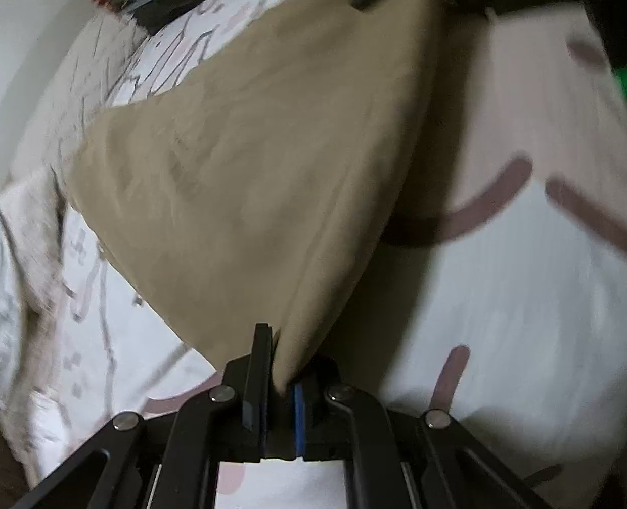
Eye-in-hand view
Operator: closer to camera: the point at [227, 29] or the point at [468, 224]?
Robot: Going with the point at [468, 224].
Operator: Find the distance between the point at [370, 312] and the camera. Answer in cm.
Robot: Looks like 11.7 centimetres.
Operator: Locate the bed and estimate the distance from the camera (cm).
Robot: [534, 312], 8.3 centimetres
